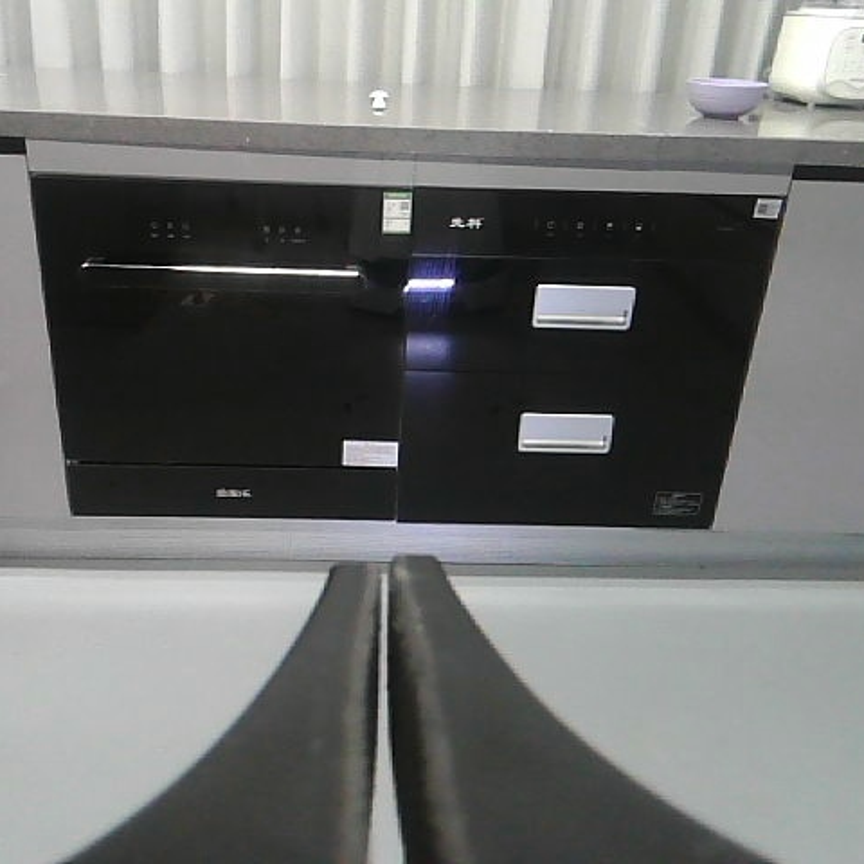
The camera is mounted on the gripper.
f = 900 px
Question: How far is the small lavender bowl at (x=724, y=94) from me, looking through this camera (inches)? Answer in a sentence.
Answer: In camera coordinates, the small lavender bowl at (x=724, y=94) has a depth of 59.3 in.

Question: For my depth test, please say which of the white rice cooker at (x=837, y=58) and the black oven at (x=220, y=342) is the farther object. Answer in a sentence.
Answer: Between the white rice cooker at (x=837, y=58) and the black oven at (x=220, y=342), the object deeper in the scene is the white rice cooker.

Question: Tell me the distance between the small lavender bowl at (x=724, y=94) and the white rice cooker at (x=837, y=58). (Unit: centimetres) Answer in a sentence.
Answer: Measured in 3D, the distance from the small lavender bowl at (x=724, y=94) to the white rice cooker at (x=837, y=58) is 38.5 cm.

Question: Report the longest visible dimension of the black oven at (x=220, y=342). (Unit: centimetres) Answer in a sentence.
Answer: The real-world length of the black oven at (x=220, y=342) comes to approximately 116.2 cm.

